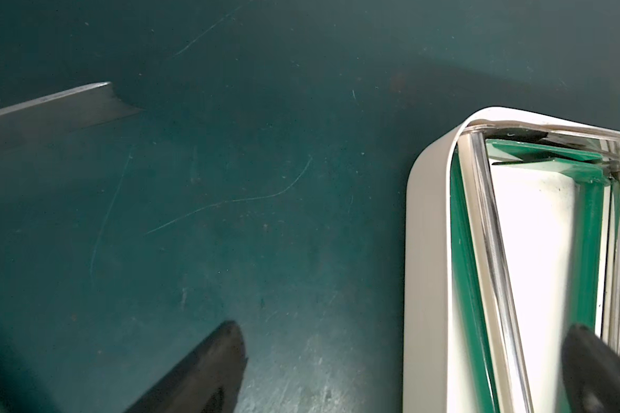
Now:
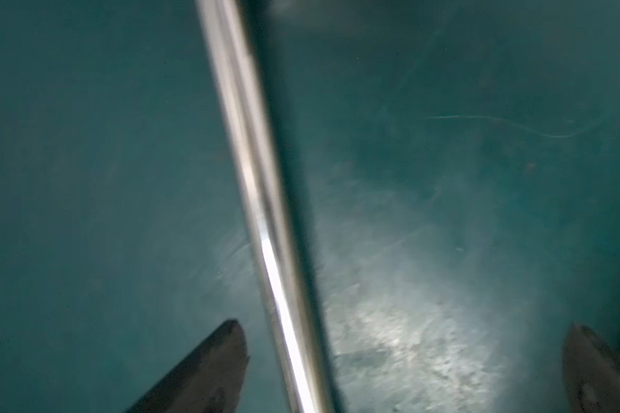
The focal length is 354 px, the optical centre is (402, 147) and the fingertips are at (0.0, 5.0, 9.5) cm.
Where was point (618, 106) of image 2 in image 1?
[317, 149]
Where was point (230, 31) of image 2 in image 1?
out of view
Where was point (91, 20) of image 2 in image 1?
out of view
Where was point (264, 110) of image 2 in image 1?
out of view
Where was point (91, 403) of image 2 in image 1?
out of view
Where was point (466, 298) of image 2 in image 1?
[254, 369]
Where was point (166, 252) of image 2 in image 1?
out of view
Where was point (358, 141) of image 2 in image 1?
[77, 289]
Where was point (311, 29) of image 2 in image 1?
out of view
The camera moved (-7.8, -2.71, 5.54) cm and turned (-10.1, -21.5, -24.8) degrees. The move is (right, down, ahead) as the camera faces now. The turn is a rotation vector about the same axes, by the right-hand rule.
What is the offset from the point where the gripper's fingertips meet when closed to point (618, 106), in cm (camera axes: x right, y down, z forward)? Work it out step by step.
Match in image 1: (317, 149)
Lens distortion: small
Corrected for the turn = (317, 149) rotated by (10.1, 21.5, 24.8) degrees = (468, 80)
Parallax in x = 468 - 618 = -150 px
Pixels from centre = 468 - 402 = 66 px
Depth = (focal length * move right - pixels from centre * move ahead) / parallax = (354 * (-7.8) - 66 * 5.54) / (-150) = (-2761.2 - 365.64) / (-150) = -3126.84 / (-150) = 20.8 cm
Right of the camera = (x - centre x) * depth / focal length = (618 - 402) * 20.8 / 354 = 12.7 cm
Down from the camera = (y - centre y) * depth / focal length = (106 - 147) * 20.8 / 354 = -2.4 cm
Offset = (right, down, depth) - fingertips = (12.7, -2.4, 20.8) - (0.0, 5.0, 9.5) = (12.7, -7.4, 11.3) cm
Would closing now pinch that exact spot? no
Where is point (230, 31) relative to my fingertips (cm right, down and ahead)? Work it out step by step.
Match in image 1: out of view, so can't triangulate
Depth by eye: about 16.3 cm
Right of the camera: about -7.9 cm
Down from the camera: about -5.0 cm
Offset = (right, down, depth) - fingertips = (-7.9, -5.0, 16.3) - (0.0, 5.0, 9.5) = (-7.9, -10.0, 6.8) cm
Would closing now pinch that exact spot? no
